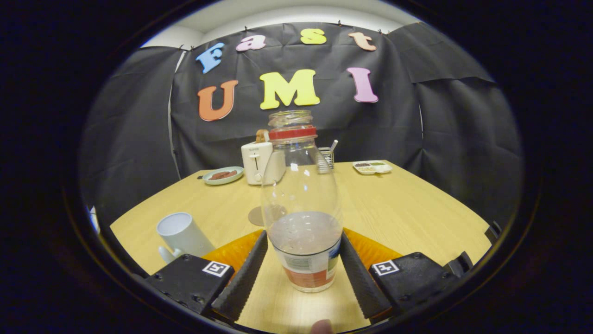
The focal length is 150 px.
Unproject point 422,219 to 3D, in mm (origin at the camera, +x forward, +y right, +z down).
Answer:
(249, 280, 123)

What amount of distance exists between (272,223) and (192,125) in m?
1.153

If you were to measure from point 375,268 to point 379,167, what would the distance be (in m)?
0.585

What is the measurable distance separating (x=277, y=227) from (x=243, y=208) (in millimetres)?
319

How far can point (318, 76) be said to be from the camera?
722 mm

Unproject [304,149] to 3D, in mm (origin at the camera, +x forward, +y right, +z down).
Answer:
(104, 2, -19)

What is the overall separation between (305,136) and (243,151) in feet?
1.491

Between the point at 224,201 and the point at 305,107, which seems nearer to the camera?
the point at 224,201

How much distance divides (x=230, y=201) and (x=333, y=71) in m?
0.943

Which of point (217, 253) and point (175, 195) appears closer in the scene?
point (217, 253)

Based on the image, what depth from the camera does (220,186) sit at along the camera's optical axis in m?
0.552

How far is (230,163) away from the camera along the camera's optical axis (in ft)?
2.928

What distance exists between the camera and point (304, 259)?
10.3 centimetres

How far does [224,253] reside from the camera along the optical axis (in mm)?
92

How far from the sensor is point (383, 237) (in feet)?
0.772

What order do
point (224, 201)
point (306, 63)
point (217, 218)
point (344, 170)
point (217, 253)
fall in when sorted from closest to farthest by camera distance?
point (217, 253)
point (217, 218)
point (224, 201)
point (344, 170)
point (306, 63)

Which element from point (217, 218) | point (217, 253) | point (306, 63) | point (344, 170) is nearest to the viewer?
point (217, 253)

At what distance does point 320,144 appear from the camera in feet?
2.691

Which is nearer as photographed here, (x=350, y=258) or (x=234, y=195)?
(x=350, y=258)

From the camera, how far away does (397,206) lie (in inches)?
12.62

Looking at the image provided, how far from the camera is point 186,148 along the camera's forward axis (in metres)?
0.901

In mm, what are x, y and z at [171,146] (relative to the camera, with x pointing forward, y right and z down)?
(854, -1015, -234)
